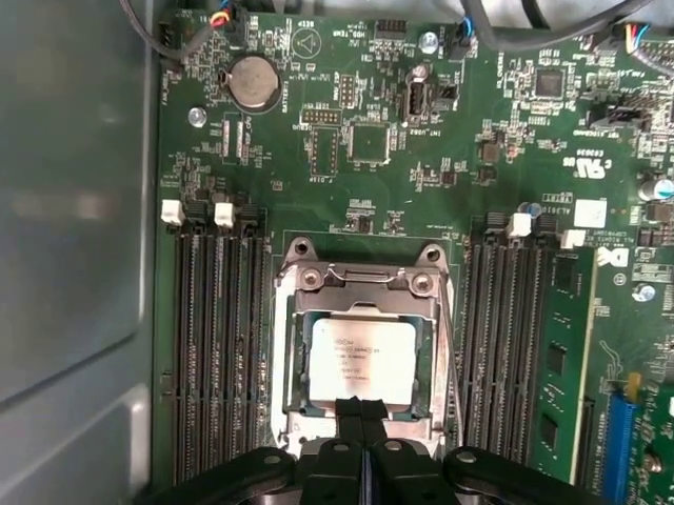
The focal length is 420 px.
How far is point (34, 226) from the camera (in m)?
0.112
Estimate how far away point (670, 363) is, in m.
0.185
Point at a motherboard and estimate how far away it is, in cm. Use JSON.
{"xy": [417, 220], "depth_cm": 18.1}
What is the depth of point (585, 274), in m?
0.153
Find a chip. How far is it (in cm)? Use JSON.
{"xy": [549, 78], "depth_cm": 17.6}
